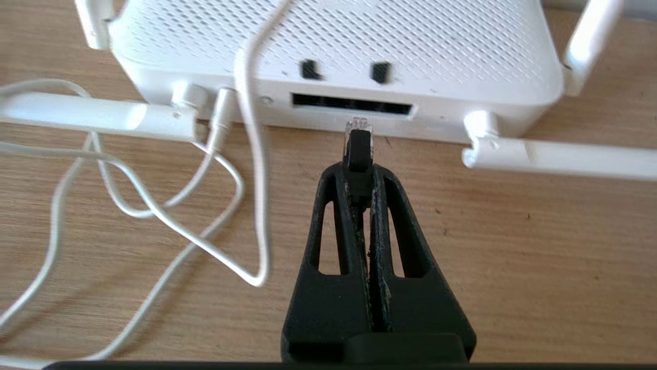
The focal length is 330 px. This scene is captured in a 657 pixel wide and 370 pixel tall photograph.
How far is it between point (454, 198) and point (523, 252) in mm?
38

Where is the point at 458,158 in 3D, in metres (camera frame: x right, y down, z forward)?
(0.066, -0.015, 0.169)

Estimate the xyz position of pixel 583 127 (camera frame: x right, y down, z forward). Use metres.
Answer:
(0.138, -0.033, 0.178)

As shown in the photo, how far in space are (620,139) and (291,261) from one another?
0.602ft

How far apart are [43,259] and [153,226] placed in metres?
0.044

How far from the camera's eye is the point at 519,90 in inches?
5.73

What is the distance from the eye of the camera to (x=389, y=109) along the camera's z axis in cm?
15.9

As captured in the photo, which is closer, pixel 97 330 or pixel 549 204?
pixel 97 330

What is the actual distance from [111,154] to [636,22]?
12.45 inches

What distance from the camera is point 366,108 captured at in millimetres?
160

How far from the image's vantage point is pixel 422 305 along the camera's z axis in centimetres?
7.4

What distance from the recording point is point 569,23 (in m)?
0.199

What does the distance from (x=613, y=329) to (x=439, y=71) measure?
12.9 centimetres

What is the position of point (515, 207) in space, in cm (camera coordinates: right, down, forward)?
(8.9, 0.9, 15.7)

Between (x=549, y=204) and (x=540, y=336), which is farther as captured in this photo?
(x=549, y=204)

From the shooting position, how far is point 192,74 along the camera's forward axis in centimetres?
14.2

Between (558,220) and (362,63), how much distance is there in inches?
4.59

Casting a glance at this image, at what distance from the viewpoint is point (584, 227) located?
153mm

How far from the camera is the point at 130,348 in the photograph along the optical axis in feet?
0.413

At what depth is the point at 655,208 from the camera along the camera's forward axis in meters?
0.157

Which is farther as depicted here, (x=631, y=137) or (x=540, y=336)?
(x=631, y=137)
